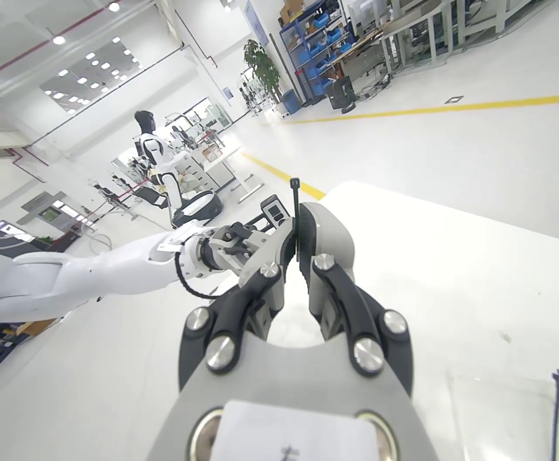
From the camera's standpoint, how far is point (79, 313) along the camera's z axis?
2.823 metres

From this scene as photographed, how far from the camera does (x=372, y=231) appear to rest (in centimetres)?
48.6

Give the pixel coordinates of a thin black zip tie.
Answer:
[295, 208]

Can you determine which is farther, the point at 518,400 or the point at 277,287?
the point at 518,400

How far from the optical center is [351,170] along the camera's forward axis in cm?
202.5

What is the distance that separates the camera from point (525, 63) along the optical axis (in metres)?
1.800

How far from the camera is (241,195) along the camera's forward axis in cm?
301.1

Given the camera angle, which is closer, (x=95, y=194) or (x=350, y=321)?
(x=350, y=321)

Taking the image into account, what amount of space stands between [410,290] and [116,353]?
2.649 metres

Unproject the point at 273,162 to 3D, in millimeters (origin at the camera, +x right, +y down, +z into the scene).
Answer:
(-403, -932, 3393)

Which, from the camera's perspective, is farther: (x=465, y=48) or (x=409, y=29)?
(x=409, y=29)

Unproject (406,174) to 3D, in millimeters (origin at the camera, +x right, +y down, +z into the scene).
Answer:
(904, -334, 1586)

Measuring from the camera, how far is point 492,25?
2.365 meters

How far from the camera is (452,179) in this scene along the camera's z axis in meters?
1.331

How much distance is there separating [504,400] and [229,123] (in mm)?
7152

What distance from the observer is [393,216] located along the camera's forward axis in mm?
490

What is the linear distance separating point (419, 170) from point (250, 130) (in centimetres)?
547.3

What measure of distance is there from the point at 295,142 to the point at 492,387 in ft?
11.950
